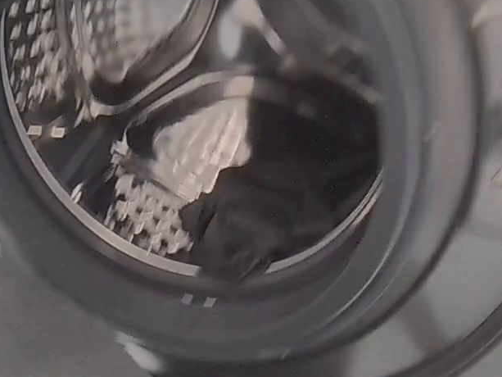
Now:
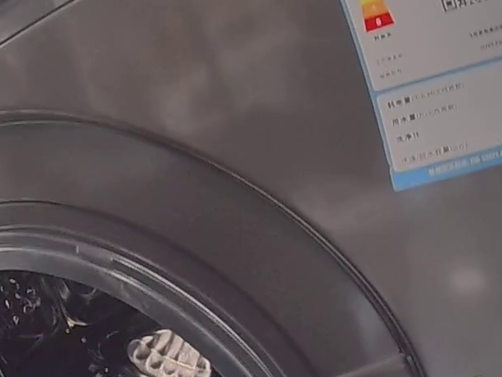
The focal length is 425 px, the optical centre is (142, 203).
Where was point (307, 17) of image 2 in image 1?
out of view
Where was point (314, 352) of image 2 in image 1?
out of view
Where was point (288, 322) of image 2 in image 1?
out of view
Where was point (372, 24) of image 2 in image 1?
out of view
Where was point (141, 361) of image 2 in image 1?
[169, 147]
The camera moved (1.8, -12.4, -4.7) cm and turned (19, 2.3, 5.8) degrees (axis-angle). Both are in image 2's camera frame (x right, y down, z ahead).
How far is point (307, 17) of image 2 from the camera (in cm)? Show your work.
Same point in image 1: out of view, so can't triangulate
Depth ≈ 14.0 cm
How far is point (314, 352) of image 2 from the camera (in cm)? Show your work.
Same point in image 1: out of view, so can't triangulate
Depth ≈ 18.9 cm
